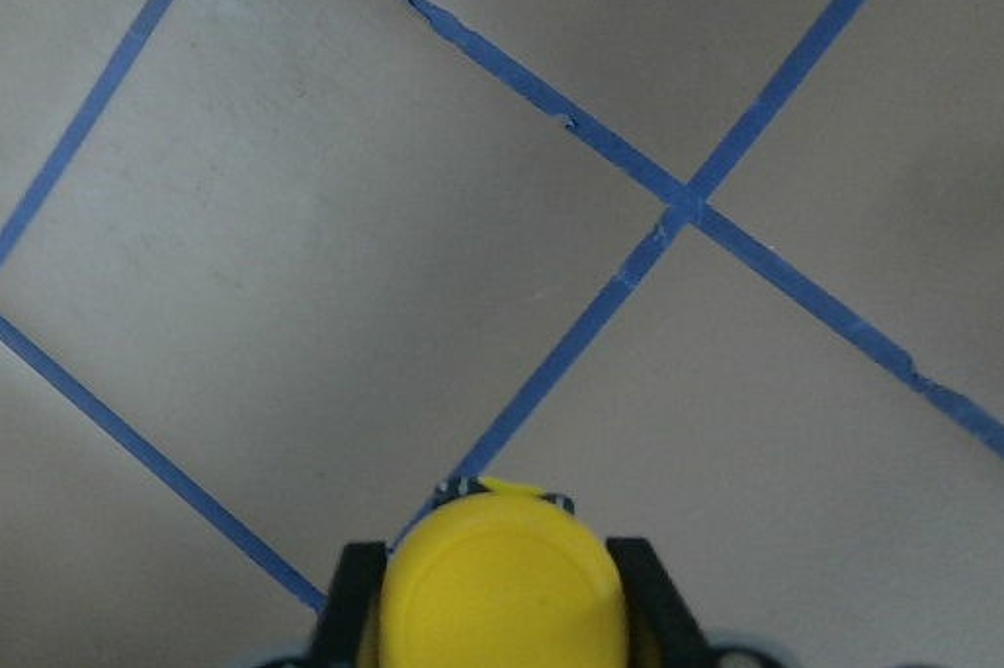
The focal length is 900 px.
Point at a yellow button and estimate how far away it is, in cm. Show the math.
Pixel: (502, 645)
Edges: (381, 616), (624, 616)
Span in pixels = 624 - 381 = 243 px
Physical span ≈ 3.8 cm
Depth = focal length · physical span / span in pixels = 900 · 3.8 / 243 = 14.1 cm
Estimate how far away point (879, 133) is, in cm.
34.8
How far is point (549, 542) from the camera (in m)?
0.145
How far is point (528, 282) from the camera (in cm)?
38.2
